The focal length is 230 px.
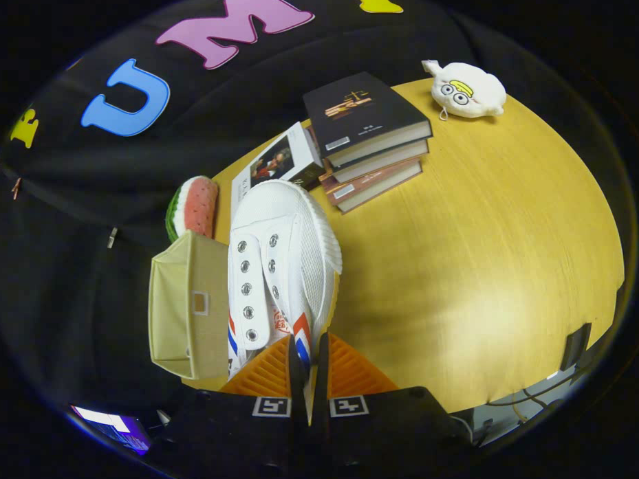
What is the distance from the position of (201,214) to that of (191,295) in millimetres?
351

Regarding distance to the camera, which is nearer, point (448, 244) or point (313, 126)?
point (448, 244)

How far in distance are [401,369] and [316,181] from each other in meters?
0.409

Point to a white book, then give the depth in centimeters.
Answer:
(278, 161), 44.6 centimeters

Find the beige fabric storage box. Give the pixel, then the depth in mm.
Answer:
(188, 308), 263 mm

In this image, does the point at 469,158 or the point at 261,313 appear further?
the point at 469,158

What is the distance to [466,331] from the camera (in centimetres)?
23.3

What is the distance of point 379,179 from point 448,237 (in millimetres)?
146

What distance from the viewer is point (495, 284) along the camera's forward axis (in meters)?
0.230

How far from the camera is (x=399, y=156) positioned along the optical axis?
305 mm

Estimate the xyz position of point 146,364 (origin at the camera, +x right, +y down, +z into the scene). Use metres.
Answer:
(-0.813, 0.669, 0.659)

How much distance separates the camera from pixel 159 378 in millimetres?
666

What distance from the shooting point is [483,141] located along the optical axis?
283mm

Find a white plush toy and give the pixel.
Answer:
(466, 90)

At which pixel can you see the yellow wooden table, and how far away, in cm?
[483,269], 24.7 cm

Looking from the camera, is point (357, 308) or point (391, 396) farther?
point (357, 308)

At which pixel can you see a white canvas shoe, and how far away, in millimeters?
(283, 261), 139 millimeters

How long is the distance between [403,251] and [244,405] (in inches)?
12.07

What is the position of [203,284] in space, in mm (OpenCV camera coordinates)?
(-176, 78, 304)

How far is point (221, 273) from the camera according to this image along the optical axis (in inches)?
13.64

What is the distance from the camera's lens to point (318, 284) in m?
0.133

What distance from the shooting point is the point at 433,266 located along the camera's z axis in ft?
0.946

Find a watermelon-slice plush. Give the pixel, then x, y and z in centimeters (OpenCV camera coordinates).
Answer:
(194, 207), at (-33.8, -10.5, 54.2)
